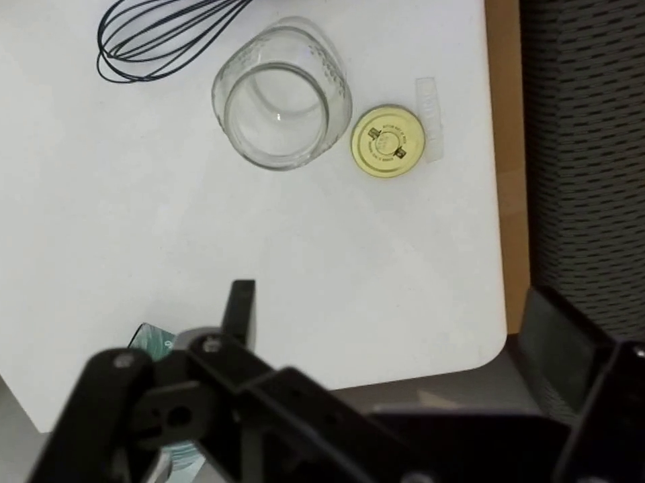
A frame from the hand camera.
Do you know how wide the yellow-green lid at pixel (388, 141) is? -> Around 2.6 inches
